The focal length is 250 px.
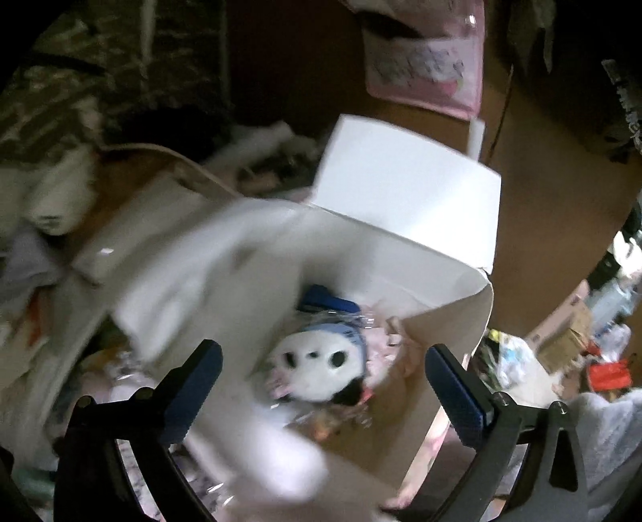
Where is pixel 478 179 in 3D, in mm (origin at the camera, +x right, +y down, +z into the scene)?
(114, -68, 142)

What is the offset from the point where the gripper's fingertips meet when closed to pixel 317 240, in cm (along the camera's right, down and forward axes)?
(-0.2, -6.1, 6.6)

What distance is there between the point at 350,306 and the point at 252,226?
0.115 metres

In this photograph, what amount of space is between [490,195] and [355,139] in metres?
0.106

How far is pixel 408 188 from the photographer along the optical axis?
15.5 cm

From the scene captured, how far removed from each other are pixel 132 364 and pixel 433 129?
55.7 centimetres

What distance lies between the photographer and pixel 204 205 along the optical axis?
236 mm

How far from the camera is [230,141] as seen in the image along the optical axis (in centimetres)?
49.3

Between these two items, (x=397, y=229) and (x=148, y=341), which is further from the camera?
(x=397, y=229)

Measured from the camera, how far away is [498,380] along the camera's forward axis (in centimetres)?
64.8

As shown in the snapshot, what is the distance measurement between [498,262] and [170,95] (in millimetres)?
853

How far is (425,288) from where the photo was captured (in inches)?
7.58

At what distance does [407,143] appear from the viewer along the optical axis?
148mm

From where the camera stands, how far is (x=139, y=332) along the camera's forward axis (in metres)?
0.122

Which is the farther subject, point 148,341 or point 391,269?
point 391,269

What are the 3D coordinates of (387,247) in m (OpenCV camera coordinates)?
(0.049, -0.020, 0.178)

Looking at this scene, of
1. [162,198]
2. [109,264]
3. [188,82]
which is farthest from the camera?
[188,82]

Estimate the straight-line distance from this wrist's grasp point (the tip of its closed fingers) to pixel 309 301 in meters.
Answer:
0.097

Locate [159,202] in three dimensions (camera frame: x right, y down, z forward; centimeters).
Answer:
(-17.3, -7.6, 21.6)

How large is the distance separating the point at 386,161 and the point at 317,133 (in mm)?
372

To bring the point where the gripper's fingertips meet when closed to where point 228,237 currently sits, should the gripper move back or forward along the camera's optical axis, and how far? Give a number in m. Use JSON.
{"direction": "forward", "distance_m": 0.024}

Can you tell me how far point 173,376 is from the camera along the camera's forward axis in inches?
2.91

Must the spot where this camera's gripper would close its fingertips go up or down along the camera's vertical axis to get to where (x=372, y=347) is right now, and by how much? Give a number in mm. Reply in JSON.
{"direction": "down", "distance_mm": 29}

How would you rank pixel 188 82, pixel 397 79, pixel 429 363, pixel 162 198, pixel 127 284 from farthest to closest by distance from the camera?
pixel 188 82, pixel 397 79, pixel 162 198, pixel 127 284, pixel 429 363

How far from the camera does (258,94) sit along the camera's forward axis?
0.448 metres

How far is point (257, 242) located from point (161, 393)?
10.9 centimetres
